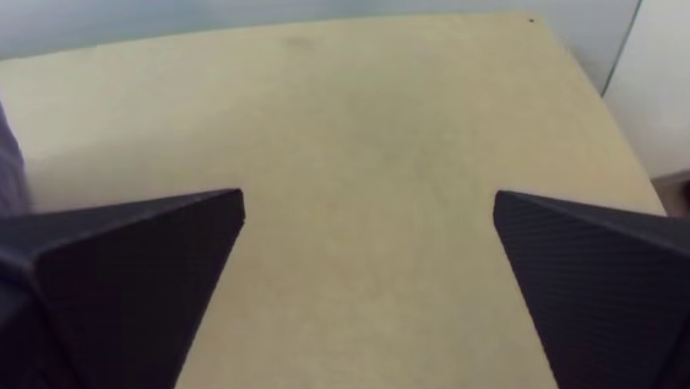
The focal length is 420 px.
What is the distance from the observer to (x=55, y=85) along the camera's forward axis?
16.82 inches

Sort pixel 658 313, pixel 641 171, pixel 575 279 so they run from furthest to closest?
pixel 641 171 → pixel 575 279 → pixel 658 313

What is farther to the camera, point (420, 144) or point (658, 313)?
point (420, 144)

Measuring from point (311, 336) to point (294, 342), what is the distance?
12 millimetres

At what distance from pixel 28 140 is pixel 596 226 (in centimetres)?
51.3

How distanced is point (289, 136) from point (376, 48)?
0.490 feet

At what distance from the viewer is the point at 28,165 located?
1.179 ft

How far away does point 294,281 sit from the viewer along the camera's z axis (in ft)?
0.971

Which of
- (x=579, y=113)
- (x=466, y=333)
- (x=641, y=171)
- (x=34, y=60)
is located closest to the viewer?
(x=466, y=333)

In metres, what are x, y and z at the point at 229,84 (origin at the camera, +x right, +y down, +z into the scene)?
(-0.120, -0.109, 0.412)

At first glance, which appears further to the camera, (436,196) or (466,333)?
(436,196)

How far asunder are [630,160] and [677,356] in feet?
1.191

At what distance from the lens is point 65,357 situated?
1.95 inches

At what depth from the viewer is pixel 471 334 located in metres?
0.267

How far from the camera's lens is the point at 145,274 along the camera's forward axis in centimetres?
7.1

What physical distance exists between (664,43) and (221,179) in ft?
2.925

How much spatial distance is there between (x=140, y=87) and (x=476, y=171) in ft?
1.169

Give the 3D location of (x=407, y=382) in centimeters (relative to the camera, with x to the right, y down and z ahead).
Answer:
(3.7, 12.4, 25.3)

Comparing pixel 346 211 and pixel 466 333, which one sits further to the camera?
pixel 346 211

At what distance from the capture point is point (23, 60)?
0.464m

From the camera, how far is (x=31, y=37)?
22.33 inches

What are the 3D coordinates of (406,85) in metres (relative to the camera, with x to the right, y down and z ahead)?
(0.060, -0.106, 0.399)

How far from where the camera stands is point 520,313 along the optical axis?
0.271 m
